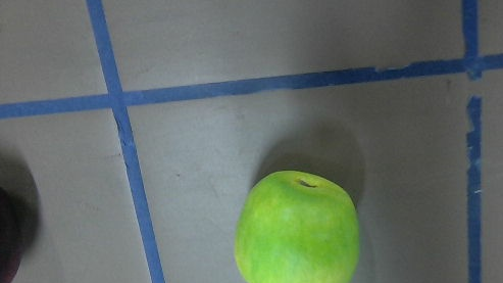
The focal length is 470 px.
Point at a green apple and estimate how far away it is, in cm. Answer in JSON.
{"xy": [297, 237], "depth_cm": 27.1}
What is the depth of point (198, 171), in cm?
33.8
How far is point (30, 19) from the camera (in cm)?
30.8
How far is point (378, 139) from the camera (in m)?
0.33
